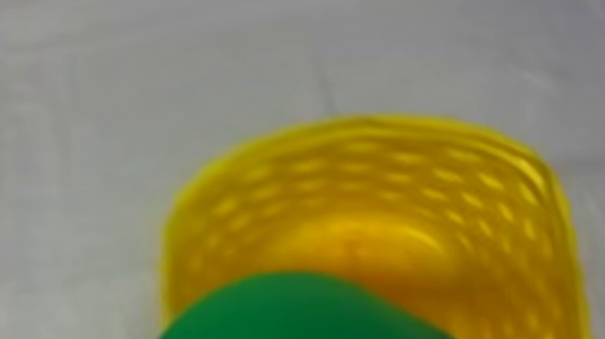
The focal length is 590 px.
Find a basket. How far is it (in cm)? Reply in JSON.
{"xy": [523, 253], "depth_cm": 29.3}
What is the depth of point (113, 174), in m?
0.347
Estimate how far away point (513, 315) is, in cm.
30.2
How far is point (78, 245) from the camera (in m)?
0.333
